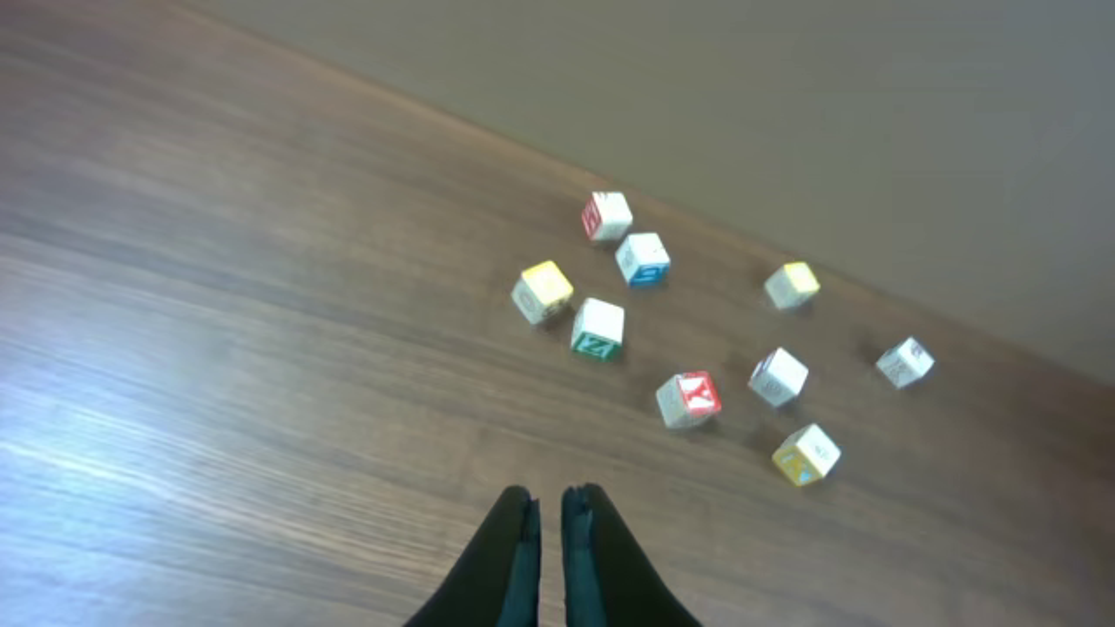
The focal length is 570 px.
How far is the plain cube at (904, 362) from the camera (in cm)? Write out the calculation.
Actual size: about 3.8 cm
Endpoints: (889, 377), (922, 348)
Size in pixels = sqrt((922 - 889)^2 + (377 - 348)^2) = 44 px
Distance = focal length * actual size / size in pixels = 570 * 3.8 / 44 = 49.2 cm
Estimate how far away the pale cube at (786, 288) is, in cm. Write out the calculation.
Actual size: about 4.3 cm
Endpoints: (770, 298), (812, 273)
Size in pixels = sqrt((812 - 770)^2 + (298 - 273)^2) = 49 px
Distance = focal length * actual size / size in pixels = 570 * 4.3 / 49 = 50.0 cm
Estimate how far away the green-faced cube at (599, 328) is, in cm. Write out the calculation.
Actual size: about 4.2 cm
Endpoints: (591, 356), (607, 303)
Size in pixels = sqrt((607 - 591)^2 + (356 - 303)^2) = 55 px
Distance = focal length * actual size / size in pixels = 570 * 4.2 / 55 = 43.5 cm
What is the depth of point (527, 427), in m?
0.382
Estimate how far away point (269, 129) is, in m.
0.447
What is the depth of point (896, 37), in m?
0.400
